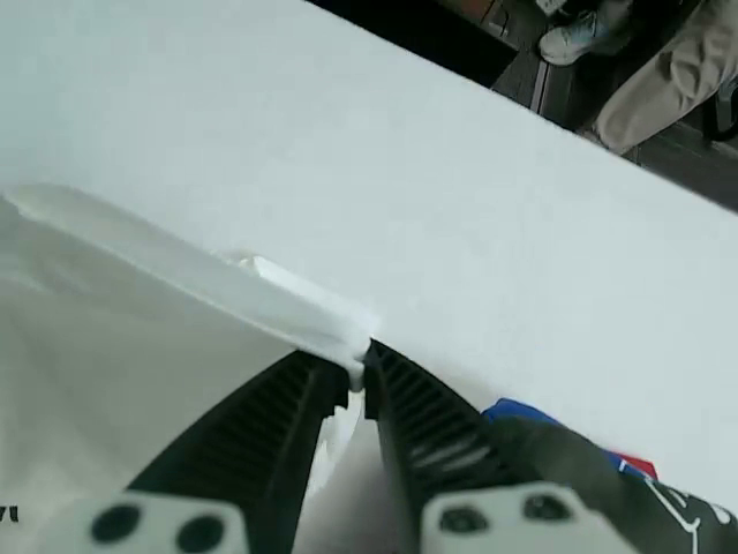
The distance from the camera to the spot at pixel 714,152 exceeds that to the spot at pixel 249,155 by 115 cm.
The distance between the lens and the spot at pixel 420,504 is 8 cm.
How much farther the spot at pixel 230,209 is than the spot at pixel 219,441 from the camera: 19 cm.
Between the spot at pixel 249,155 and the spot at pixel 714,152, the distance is 155 cm.
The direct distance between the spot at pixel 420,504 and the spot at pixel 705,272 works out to 35 cm.
